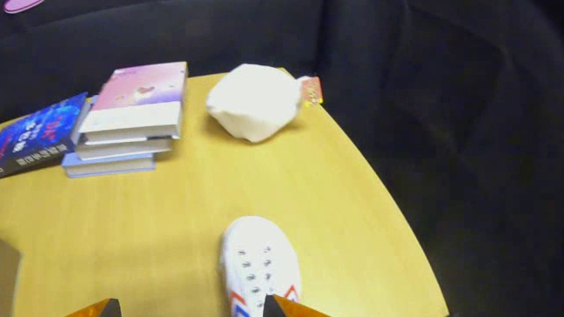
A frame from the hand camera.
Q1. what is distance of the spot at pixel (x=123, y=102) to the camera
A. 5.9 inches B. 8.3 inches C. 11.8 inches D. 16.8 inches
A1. D

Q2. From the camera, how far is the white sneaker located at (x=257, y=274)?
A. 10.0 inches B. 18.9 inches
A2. A

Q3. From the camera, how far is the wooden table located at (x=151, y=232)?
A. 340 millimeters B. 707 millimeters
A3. A

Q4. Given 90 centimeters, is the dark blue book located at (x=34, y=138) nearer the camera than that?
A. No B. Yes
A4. B

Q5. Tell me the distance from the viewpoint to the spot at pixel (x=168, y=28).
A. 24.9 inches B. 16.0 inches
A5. A

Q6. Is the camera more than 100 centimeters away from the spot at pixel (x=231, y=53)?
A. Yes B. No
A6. B

